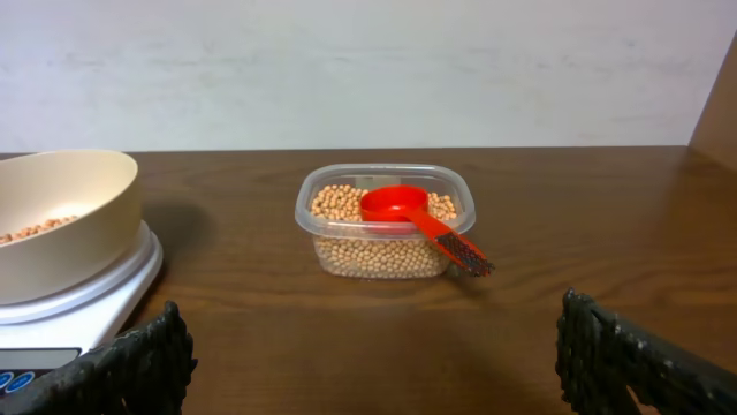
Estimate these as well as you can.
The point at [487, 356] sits 11.0 inches from the camera.
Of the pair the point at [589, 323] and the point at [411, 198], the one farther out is the point at [411, 198].
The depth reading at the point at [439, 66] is 21.7 inches.
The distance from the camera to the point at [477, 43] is 21.1 inches.
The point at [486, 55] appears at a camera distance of 21.5 inches.
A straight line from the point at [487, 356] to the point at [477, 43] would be 17.3 inches long.
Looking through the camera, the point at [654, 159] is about 22.6 inches away.
